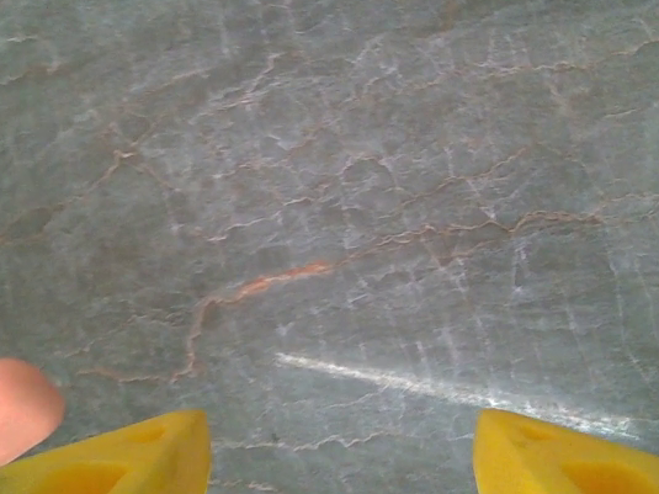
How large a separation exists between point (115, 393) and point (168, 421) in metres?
0.239

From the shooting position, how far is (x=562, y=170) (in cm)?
17.5

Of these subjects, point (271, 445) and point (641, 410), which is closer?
point (641, 410)

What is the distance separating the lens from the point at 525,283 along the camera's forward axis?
18.6 cm

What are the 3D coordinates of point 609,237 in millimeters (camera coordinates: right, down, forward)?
(102, -4, 172)

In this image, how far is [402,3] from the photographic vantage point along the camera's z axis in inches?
7.49

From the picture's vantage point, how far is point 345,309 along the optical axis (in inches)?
8.66

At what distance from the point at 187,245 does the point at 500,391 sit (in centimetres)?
16.6

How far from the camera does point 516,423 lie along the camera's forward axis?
81 mm

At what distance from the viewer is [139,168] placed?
258 millimetres

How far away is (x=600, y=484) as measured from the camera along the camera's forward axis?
0.232 ft

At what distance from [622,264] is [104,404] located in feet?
0.956

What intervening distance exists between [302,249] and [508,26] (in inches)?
4.88

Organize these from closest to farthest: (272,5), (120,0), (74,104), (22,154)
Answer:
(272,5)
(120,0)
(74,104)
(22,154)

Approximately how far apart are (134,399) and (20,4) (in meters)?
0.237

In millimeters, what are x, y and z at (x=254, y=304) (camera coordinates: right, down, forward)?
(-37, 29, 240)

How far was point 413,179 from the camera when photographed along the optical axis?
0.652 feet

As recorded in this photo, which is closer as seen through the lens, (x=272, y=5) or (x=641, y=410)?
(x=641, y=410)

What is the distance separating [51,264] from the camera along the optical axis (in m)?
0.299

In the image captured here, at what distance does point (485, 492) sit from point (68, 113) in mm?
284

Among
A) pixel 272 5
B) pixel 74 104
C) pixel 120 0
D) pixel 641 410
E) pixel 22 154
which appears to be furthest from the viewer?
pixel 22 154

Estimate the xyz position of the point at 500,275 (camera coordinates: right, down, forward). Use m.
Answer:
(0.068, 0.011, 0.189)

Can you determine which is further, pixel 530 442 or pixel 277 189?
pixel 277 189
